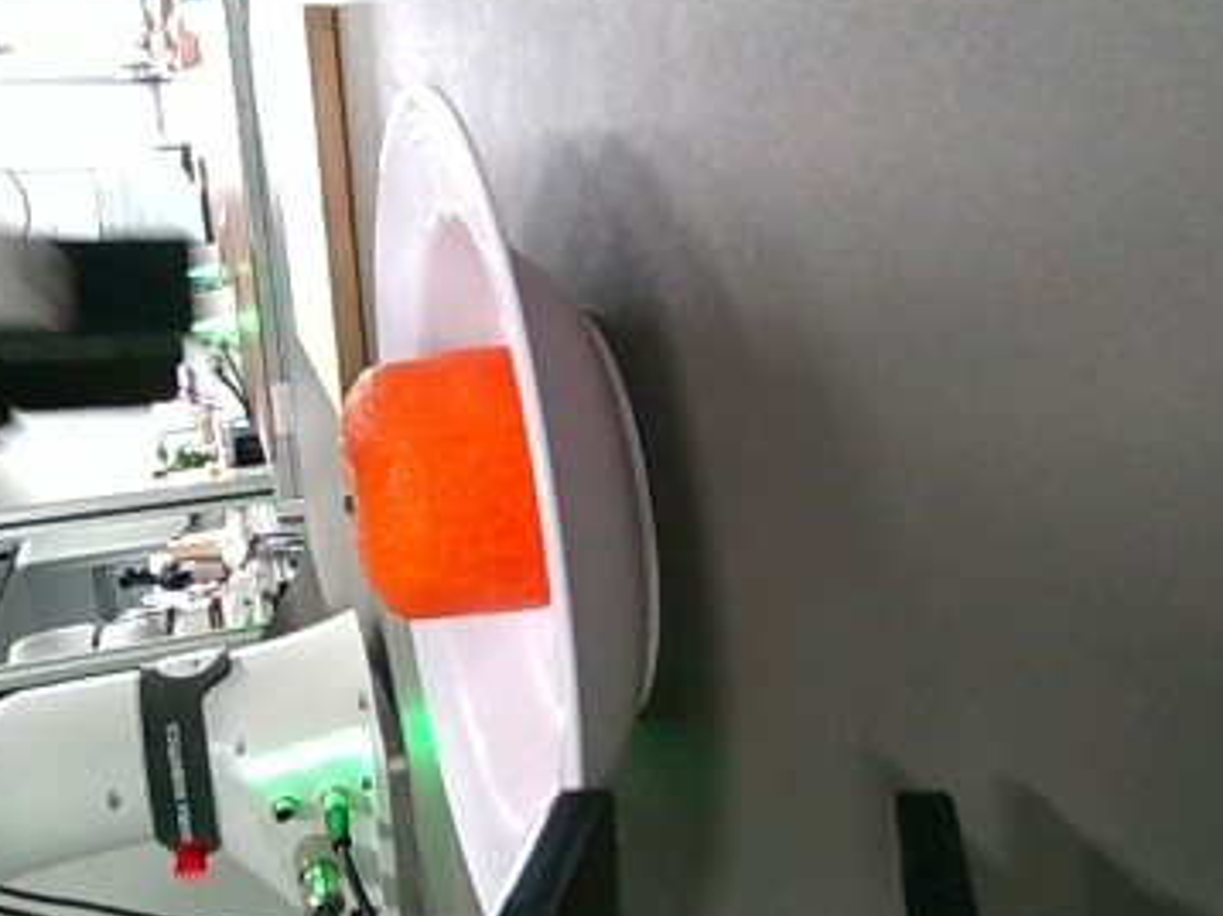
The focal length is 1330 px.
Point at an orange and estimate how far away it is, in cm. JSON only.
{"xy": [449, 487], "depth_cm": 29.4}
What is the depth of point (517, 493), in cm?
29.4
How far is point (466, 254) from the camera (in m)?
0.346
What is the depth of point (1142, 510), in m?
0.141
